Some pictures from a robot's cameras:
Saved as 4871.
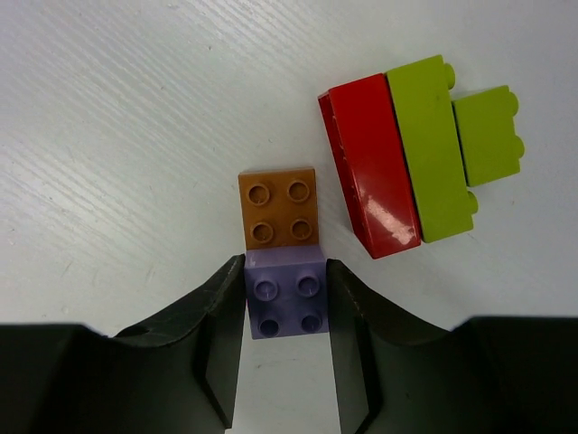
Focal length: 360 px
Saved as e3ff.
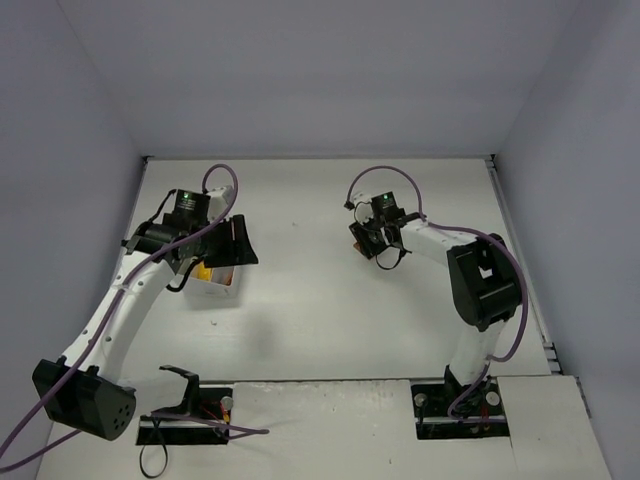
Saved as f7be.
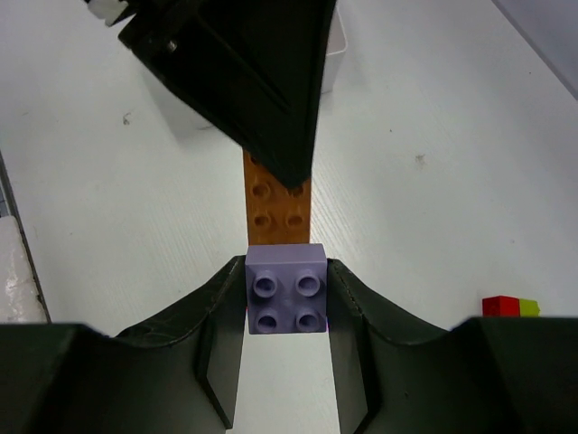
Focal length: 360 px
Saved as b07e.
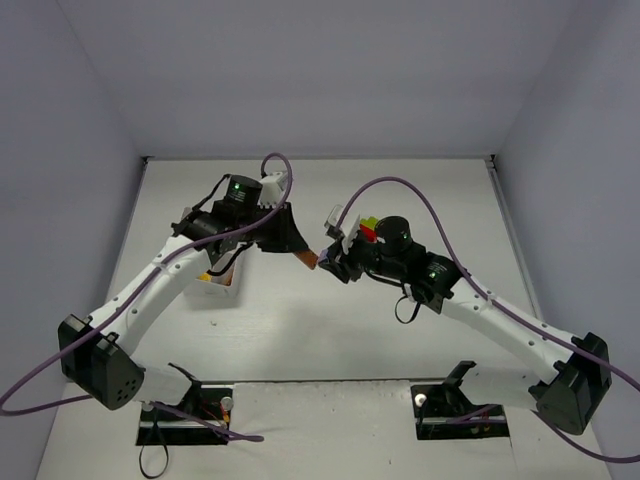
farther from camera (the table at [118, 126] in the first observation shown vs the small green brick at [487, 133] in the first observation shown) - The table
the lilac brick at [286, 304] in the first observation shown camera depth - 0.135 m
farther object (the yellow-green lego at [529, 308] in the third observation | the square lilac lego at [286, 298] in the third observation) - The yellow-green lego
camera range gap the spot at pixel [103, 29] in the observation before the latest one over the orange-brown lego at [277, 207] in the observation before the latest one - 0.293 m
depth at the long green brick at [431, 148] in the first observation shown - 0.123 m
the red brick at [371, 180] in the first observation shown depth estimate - 0.124 m
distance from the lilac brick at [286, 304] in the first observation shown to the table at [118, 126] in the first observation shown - 0.099 m
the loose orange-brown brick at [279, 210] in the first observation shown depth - 0.147 m
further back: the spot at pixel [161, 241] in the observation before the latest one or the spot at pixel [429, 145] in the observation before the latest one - The spot at pixel [429, 145] in the observation before the latest one
